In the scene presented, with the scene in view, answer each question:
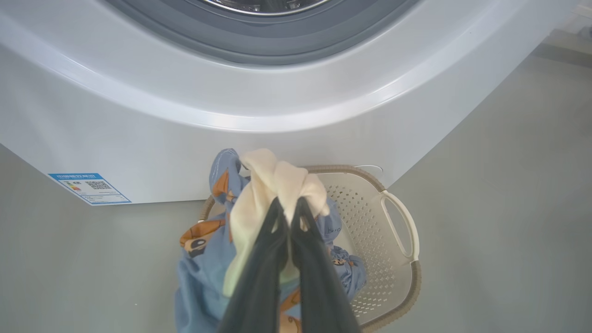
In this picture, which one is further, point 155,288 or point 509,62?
point 155,288

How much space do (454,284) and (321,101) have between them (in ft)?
1.433

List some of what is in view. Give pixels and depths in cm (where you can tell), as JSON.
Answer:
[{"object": "cream-white cloth", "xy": [273, 176]}, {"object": "blue label", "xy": [88, 187], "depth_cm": 33.3}]

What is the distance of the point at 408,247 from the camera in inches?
12.74

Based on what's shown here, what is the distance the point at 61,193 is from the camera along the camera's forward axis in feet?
1.324

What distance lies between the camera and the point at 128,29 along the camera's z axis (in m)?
0.169

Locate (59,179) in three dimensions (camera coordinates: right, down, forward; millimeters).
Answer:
(-324, 23, 304)

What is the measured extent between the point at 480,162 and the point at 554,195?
22.0 cm

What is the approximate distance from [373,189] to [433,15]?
246 millimetres

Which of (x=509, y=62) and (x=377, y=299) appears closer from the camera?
(x=509, y=62)

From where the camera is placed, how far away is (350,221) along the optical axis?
1.400 ft

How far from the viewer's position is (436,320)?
39.2cm

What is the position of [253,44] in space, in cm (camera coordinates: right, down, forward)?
(-3.8, -10.4, 20.3)

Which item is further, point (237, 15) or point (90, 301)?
point (90, 301)

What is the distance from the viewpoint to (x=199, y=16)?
0.635ft

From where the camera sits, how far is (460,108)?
0.935 feet

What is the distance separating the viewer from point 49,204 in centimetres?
39.0

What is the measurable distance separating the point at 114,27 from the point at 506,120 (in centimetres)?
100.4
